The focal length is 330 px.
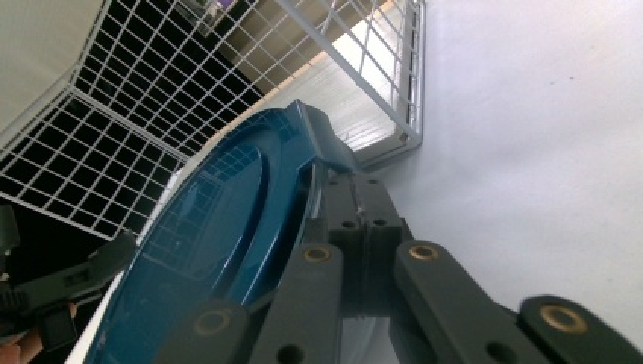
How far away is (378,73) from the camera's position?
0.21 meters

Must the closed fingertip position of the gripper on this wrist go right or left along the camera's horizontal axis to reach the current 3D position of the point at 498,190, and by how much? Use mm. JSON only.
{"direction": "right", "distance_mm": 57}

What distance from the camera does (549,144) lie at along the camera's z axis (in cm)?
11.6

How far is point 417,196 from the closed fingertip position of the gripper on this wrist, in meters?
0.05

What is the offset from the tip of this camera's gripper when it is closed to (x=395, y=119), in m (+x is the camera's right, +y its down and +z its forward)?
(0.026, -0.036, 0.044)

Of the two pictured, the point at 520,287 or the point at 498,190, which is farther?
the point at 498,190

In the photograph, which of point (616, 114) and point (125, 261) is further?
point (125, 261)

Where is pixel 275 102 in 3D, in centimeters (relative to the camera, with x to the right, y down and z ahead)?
(-4.8, -8.2, 34.4)

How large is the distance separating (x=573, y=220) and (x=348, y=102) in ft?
0.51

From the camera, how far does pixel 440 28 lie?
0.680ft

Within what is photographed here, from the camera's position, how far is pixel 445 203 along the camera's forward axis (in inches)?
5.35

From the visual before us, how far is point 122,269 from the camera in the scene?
24.1 centimetres

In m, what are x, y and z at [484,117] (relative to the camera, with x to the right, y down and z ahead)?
(0.072, -0.028, 0.145)

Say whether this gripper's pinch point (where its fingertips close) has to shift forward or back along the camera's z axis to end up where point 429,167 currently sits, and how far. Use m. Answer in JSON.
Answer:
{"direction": "forward", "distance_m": 0.041}

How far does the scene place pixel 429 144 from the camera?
0.16m

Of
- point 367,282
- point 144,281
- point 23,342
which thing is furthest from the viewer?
point 23,342

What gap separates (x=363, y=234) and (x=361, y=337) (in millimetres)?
54

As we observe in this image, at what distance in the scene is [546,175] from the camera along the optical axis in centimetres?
11.1

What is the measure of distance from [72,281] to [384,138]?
24.1cm

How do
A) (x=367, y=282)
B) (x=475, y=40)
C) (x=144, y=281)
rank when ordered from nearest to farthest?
1. (x=367, y=282)
2. (x=144, y=281)
3. (x=475, y=40)

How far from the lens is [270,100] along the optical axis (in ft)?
1.18

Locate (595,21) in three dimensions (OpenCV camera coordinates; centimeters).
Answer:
(10.8, -6.3, 13.0)

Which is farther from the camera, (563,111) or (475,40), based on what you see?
(475,40)

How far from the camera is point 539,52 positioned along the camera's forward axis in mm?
142

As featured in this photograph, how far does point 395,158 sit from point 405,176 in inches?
0.64
